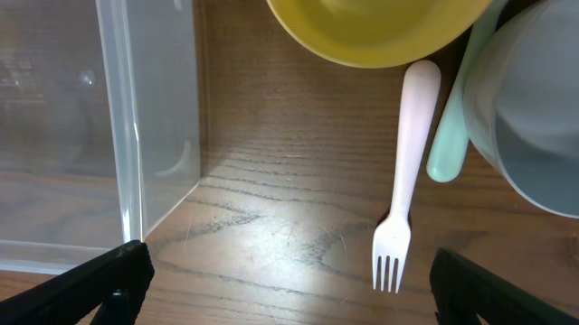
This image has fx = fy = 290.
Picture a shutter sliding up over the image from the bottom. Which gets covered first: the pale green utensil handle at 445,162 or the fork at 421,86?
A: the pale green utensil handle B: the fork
A
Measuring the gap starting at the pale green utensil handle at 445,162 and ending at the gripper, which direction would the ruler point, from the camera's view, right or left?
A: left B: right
A
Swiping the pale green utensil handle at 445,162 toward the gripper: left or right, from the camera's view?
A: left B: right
A
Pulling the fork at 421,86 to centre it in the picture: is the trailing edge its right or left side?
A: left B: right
B
